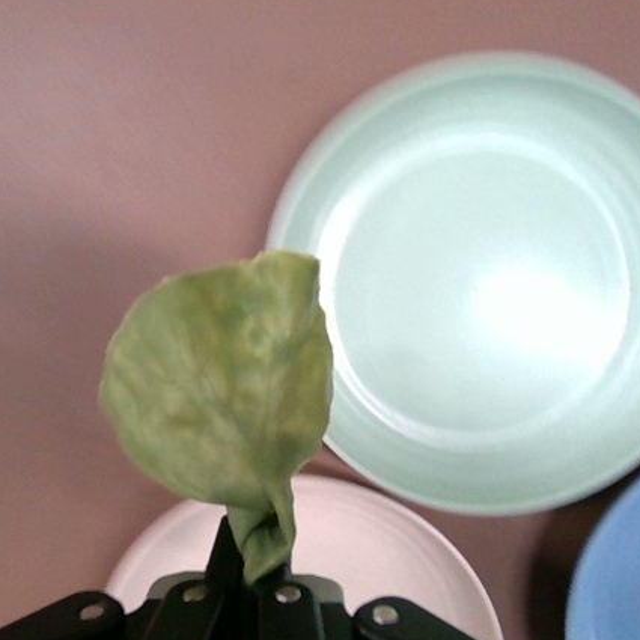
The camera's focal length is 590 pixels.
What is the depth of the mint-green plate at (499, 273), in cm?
26.0
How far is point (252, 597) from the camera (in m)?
0.127
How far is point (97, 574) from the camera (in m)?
0.307
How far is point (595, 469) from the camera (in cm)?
26.3
